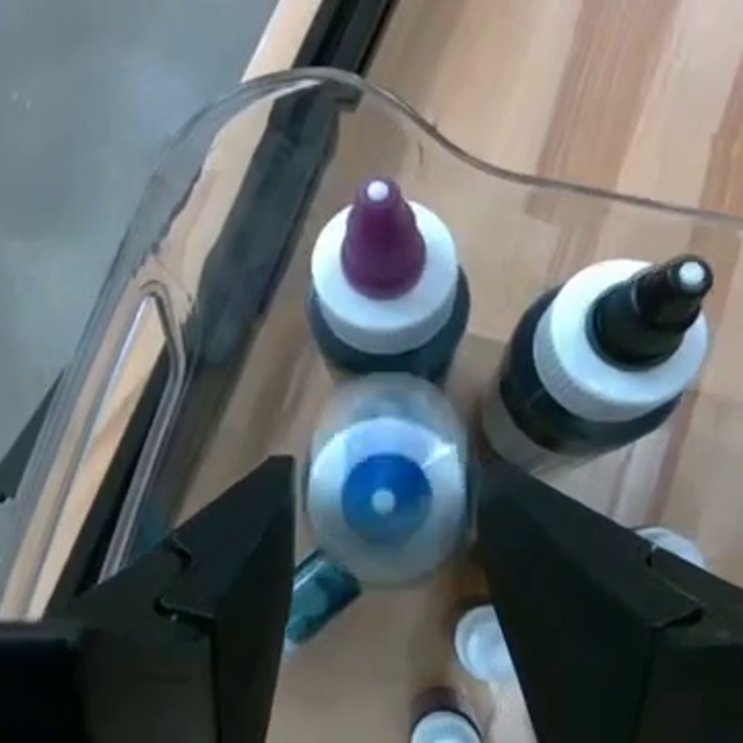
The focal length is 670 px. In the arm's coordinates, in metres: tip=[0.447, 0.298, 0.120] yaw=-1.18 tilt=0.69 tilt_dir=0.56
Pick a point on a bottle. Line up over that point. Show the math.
Bottle: pixel (386, 300)
Spot straight below the gripper: (401, 495)
Gap right in the image ≈ -0.002 m
Gap up in the image ≈ 0.033 m
Image right, in the arm's axes = (cos(yaw), sin(yaw)) = (cos(-1.18), sin(-1.18)) = (0.381, -0.925)
Image up, in the arm's axes = (-sin(yaw), cos(yaw)) = (0.925, 0.381)
Move = gap right * image right + gap up * image up = -0.002 * (0.381, -0.925) + 0.033 * (0.925, 0.381) = (0.030, 0.014) m
Target = tip + move = (0.447, 0.298) + (0.030, 0.014) = (0.477, 0.312) m
Distance to move = sqrt(0.030^2 + 0.014^2) = 0.033 m
Already lined up (within 0.02 m)? 0.033 >= 0.02, so no
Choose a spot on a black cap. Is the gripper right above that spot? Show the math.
Black cap: pixel (649, 308)
Spot straight below the gripper: (401, 495)
Gap right in the image ≈ 0.039 m
Gap up in the image ≈ 0.026 m
Image right, in the arm's axes = (cos(yaw), sin(yaw)) = (cos(-1.18), sin(-1.18)) = (0.381, -0.925)
Image up, in the arm's axes = (-sin(yaw), cos(yaw)) = (0.925, 0.381)
Move = gap right * image right + gap up * image up = 0.039 * (0.381, -0.925) + 0.026 * (0.925, 0.381) = (0.039, -0.026) m
Target = tip + move = (0.447, 0.298) + (0.039, -0.026) = (0.486, 0.272) m
Distance to move = sqrt(0.039^2 + (-0.026)^2) = 0.047 m
Lined up (within 0.02 m)? 0.047 >= 0.02, so no
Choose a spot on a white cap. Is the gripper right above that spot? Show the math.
White cap: pixel (479, 636)
Spot straight below the gripper: (401, 495)
Gap right in the image ≈ 0.014 m
Gap up in the image ≈ -0.024 m
Image right, in the arm's axes = (cos(yaw), sin(yaw)) = (cos(-1.18), sin(-1.18)) = (0.381, -0.925)
Image up, in the arm's axes = (-sin(yaw), cos(yaw)) = (0.925, 0.381)
Move = gap right * image right + gap up * image up = 0.014 * (0.381, -0.925) + (-0.024) * (0.925, 0.381) = (-0.017, -0.022) m
Target = tip + move = (0.447, 0.298) + (-0.017, -0.022) = (0.430, 0.276) m
Distance to move = sqrt((-0.017)^2 + (-0.022)^2) = 0.028 m
Lined up (within 0.02 m)? 0.028 >= 0.02, so no
